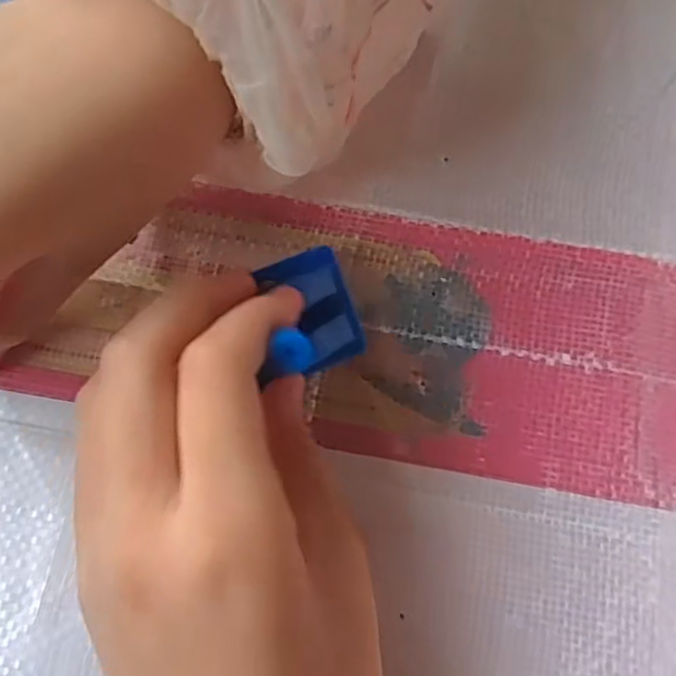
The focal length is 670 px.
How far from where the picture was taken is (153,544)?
0.439 ft

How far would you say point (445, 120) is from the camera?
224mm

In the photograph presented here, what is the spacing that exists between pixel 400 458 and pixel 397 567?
0.029 m

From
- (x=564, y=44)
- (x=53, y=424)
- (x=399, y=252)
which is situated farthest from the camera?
(x=564, y=44)

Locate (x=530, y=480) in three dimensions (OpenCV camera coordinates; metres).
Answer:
(0.054, 0.039, 0.207)

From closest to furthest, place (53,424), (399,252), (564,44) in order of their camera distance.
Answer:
(53,424) → (399,252) → (564,44)

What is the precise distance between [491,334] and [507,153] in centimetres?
6.3

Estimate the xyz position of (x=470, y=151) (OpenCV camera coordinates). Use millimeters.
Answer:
(43, -64, 223)

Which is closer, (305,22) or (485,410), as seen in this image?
(305,22)

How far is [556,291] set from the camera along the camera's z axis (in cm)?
21.6

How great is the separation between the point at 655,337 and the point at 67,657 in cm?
19.1

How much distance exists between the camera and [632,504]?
0.684 ft

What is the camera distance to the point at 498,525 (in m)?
0.204

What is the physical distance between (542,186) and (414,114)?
48mm

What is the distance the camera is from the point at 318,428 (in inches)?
7.92

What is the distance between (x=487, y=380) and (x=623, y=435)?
4.1cm

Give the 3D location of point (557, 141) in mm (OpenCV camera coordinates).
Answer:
(74, -68, 232)

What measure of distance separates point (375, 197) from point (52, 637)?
155 millimetres

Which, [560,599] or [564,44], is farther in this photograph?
[564,44]

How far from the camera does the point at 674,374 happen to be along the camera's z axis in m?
0.218

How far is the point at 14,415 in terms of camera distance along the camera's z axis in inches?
7.40

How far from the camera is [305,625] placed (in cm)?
13.9
